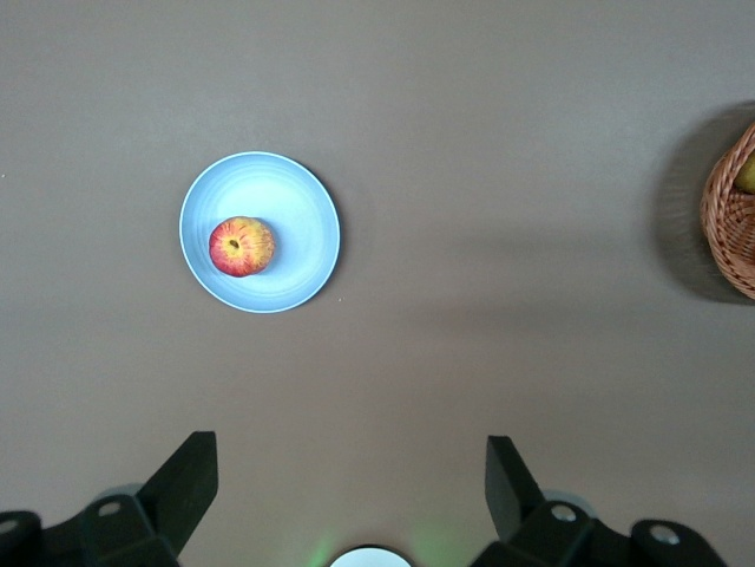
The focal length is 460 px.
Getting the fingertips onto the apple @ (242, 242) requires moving 0.150 meters to the left, 0.083 meters up and 0.369 meters forward.
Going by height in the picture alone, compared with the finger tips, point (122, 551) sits lower.
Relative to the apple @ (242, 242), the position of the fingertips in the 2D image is lower.
